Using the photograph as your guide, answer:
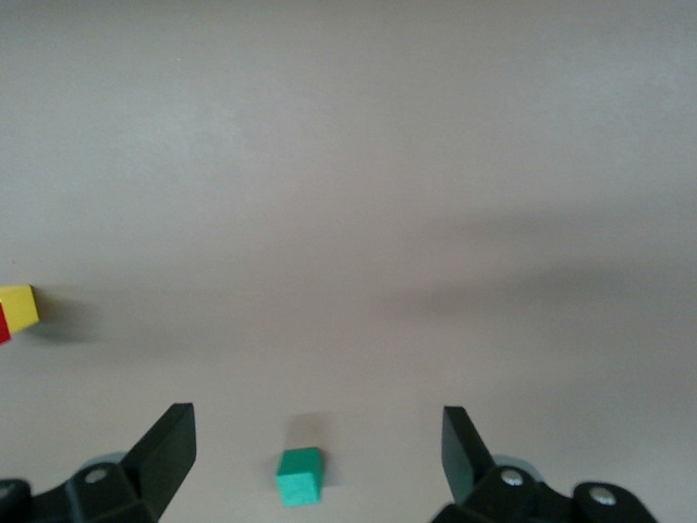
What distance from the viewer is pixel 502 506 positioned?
95 millimetres

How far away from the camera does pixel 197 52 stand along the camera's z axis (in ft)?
1.52

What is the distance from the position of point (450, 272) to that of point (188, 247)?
320 mm

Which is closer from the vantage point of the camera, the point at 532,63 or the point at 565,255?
the point at 532,63

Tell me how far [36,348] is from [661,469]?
852 millimetres

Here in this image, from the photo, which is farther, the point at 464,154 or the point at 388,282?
the point at 388,282

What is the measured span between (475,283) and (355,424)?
246 mm

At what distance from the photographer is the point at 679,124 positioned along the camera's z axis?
17.92 inches

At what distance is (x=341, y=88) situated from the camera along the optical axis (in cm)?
46.4

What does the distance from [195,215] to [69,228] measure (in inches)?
6.46

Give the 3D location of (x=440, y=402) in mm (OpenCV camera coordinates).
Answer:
(117, 182, 550)

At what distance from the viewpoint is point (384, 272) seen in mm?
512

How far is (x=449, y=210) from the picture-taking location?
490mm

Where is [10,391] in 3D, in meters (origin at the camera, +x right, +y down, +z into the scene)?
(-0.474, 0.179, 0.580)

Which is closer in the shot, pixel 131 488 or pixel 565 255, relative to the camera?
pixel 131 488

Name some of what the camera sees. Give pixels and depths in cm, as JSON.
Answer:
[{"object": "yellow cube", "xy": [19, 307], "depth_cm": 52.0}]

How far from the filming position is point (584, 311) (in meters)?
0.51

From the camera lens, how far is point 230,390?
56.2cm
